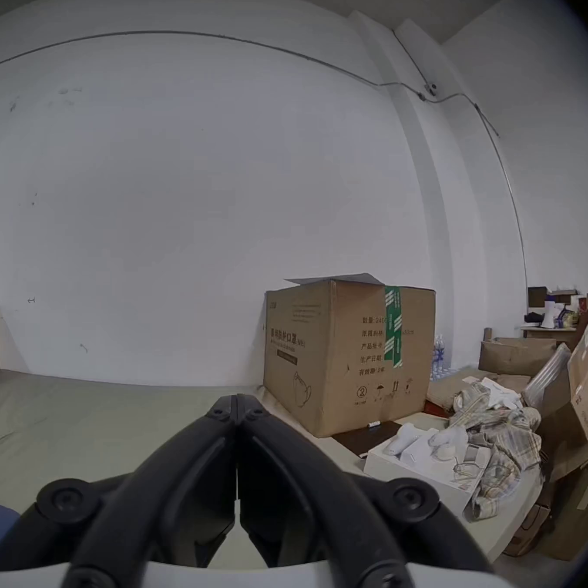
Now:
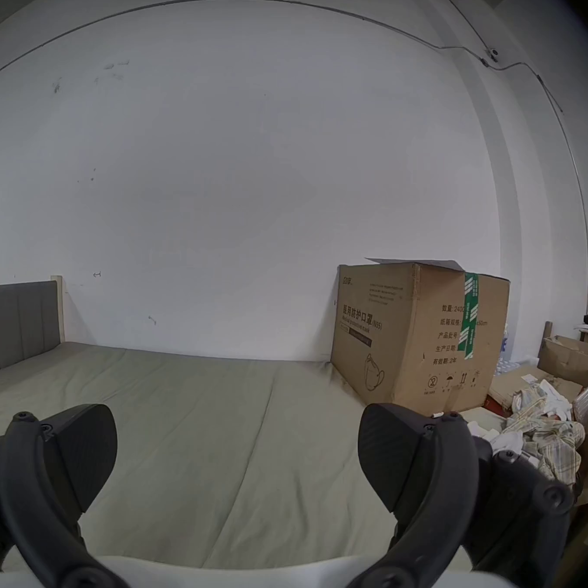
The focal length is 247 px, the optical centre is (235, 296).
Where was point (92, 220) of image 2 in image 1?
[29, 244]
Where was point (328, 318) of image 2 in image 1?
[258, 343]
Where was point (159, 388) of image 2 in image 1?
[89, 413]
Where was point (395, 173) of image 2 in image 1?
[321, 202]
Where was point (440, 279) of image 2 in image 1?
[358, 293]
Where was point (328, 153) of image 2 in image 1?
[257, 186]
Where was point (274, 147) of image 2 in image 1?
[205, 180]
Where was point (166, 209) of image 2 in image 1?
[99, 237]
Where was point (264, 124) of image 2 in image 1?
[198, 157]
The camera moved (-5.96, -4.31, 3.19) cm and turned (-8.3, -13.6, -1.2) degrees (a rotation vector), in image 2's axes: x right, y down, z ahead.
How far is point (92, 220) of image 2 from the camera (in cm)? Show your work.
In image 1: (29, 244)
Lens distortion: too large to triangulate
Depth ≈ 116.7 cm
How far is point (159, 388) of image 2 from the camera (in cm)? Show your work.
In image 1: (89, 413)
Lens distortion: too large to triangulate
Depth ≈ 81.3 cm
